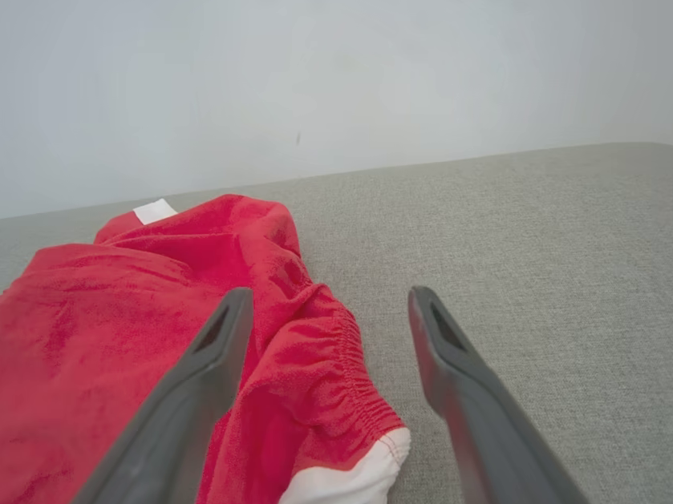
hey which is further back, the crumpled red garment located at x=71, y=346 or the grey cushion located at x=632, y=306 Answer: I think the grey cushion.
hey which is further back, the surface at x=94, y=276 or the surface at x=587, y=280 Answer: I think the surface at x=587, y=280.
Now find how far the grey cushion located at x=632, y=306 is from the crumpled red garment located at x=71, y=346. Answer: approx 27.8cm
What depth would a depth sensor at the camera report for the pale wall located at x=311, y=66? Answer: I'd say 51.7cm.
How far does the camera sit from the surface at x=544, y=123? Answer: Estimated at 52.5cm.
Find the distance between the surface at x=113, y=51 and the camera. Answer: Its depth is about 52.8cm.
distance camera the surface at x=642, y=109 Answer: Approximately 50.3cm.
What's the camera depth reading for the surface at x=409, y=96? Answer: Roughly 52.5cm from the viewpoint.
